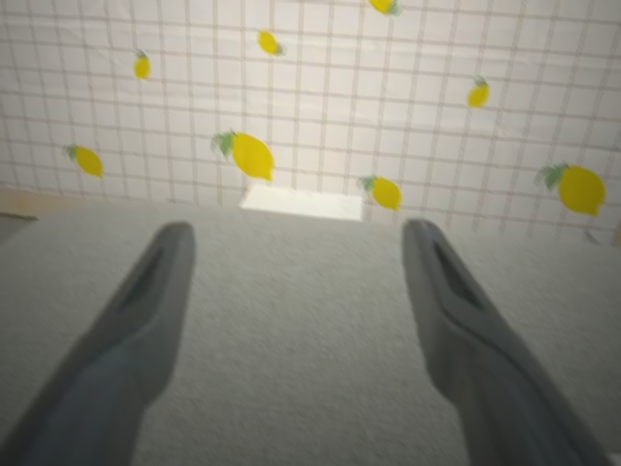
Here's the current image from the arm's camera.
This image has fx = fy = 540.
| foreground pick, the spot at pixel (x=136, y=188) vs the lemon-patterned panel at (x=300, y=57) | The lemon-patterned panel at (x=300, y=57) |
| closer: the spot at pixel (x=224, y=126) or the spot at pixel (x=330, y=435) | The spot at pixel (x=330, y=435) |
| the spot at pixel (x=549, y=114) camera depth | 0.918 metres |
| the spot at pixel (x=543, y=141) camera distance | 0.943 metres |
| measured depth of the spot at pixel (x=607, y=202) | 0.983 metres |
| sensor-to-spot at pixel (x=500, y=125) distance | 0.938 metres |
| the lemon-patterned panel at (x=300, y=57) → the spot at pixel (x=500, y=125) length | 0.364 metres |
